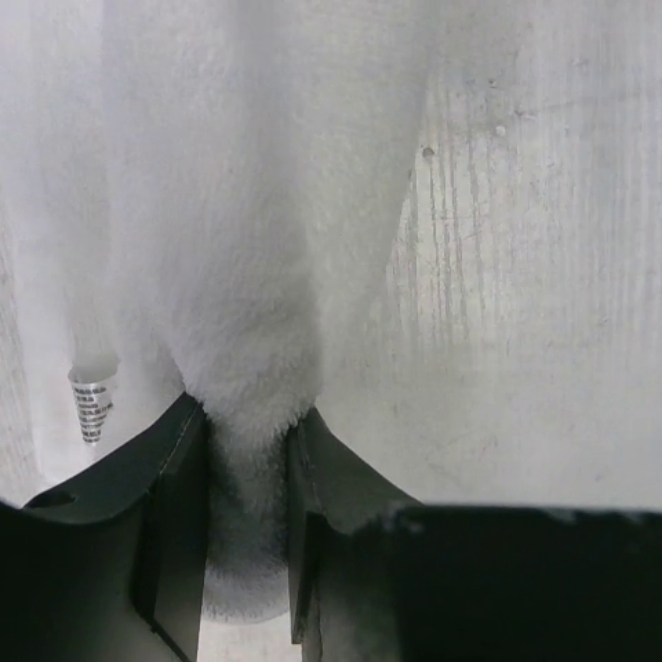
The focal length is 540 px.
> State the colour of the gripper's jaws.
Black
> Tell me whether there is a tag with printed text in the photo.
Yes, a small tag with dark printed text is visible on the left.
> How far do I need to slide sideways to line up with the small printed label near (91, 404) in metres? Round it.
Left: 0.05 metres.
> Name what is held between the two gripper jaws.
A fuzzy white cloth
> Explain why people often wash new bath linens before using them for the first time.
Washing removes loose lint and manufacturing finishes, which helps them absorb water better.
